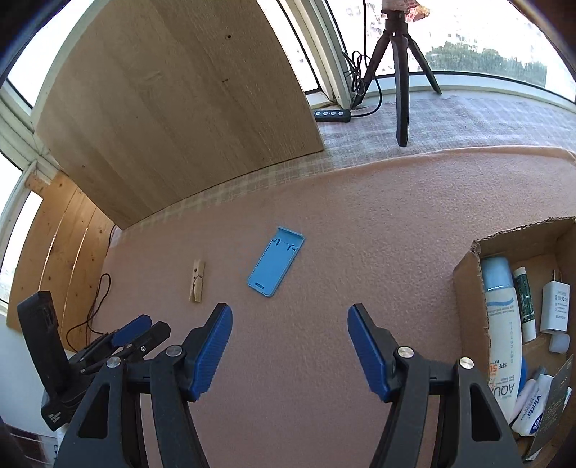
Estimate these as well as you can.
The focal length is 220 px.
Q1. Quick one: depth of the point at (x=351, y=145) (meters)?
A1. It's roughly 0.287 meters from the lens.

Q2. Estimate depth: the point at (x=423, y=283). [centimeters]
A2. Roughly 18.1 centimeters from the viewpoint.

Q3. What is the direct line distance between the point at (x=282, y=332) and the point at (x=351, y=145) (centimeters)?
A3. About 26.3 centimeters, straight-line.

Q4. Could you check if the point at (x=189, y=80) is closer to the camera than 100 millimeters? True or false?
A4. false

